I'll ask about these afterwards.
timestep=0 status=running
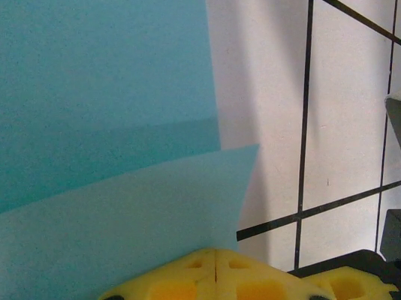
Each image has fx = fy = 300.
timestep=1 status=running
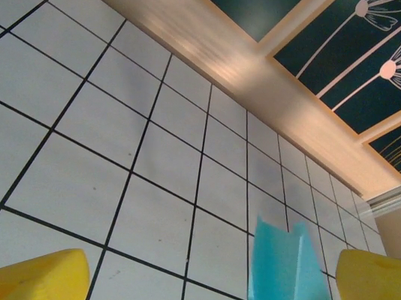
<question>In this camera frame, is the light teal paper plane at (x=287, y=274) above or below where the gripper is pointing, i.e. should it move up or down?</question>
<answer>down</answer>
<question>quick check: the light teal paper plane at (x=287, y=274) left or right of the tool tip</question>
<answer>right</answer>
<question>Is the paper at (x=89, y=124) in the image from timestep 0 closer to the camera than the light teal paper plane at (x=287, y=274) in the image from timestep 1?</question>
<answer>yes</answer>
